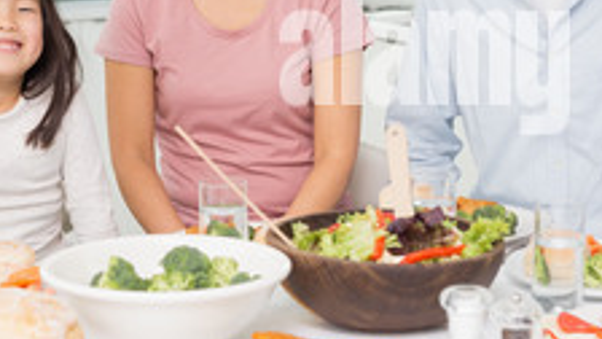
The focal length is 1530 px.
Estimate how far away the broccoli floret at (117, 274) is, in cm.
161.3
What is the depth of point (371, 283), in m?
1.711
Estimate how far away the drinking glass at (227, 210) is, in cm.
188.4
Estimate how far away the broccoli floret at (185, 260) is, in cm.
164.4
